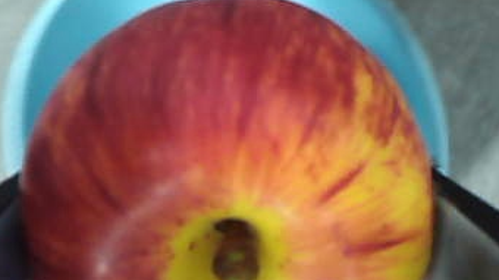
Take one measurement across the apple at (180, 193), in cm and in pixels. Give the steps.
True size ≈ 6.5 cm
Edge pixels: (22, 188), (431, 201)
Apparent size = √((431 − 22)² + (201 − 188)²) = 409 px
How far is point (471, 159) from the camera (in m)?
0.215
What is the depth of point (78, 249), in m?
0.097
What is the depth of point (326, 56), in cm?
10.1
